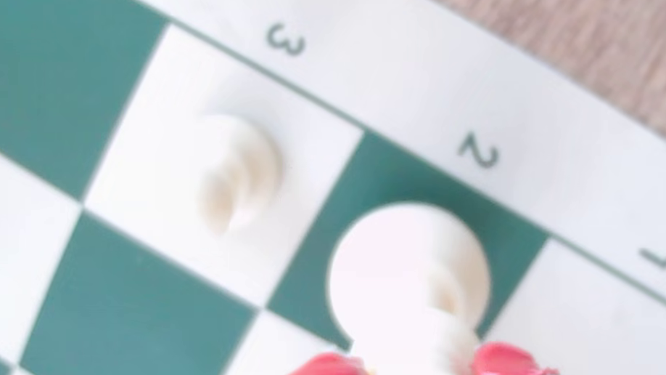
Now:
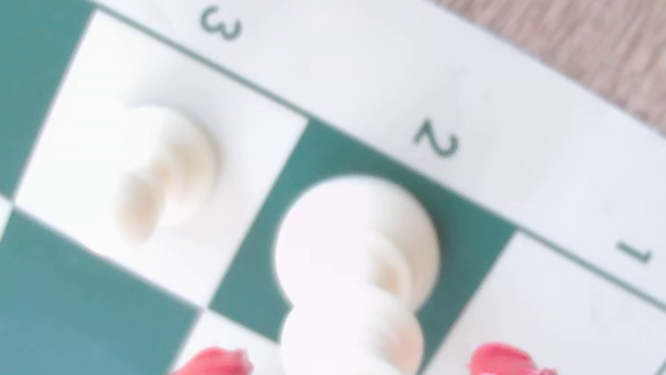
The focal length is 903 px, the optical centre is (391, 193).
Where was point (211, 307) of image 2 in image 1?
[268, 307]
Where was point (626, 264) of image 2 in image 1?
[648, 270]
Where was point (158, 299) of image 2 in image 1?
[219, 299]
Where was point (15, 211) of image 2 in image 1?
[84, 213]
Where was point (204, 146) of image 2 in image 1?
[269, 154]
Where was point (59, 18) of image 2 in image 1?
[133, 30]
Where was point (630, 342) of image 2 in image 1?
[650, 345]
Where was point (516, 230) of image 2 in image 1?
[548, 237]
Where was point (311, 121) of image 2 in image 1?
[366, 133]
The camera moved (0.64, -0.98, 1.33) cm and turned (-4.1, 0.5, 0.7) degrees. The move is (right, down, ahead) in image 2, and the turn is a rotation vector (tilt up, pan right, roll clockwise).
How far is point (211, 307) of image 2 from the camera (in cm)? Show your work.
Match in image 1: (268, 307)
Lens distortion: small
With the camera's turn undone = (268, 307) rotated by (4.1, -0.5, -0.7) degrees = (262, 243)
Parallax in y = 243 − 307 = -64 px
Pixels from centre = 243 − 193 = 50 px
Depth = (focal length × move down − pixels from centre × move ahead) ÷ parallax = (903 × (-0.98) − 50 × 1.33) ÷ (-64) = (-884.94 − 66.5) ÷ (-64) = -951.44 ÷ (-64) = 14.9 cm
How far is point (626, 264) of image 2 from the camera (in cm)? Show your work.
Match in image 1: (648, 270)
Lens distortion: too large to triangulate
Depth ≈ 14.1 cm
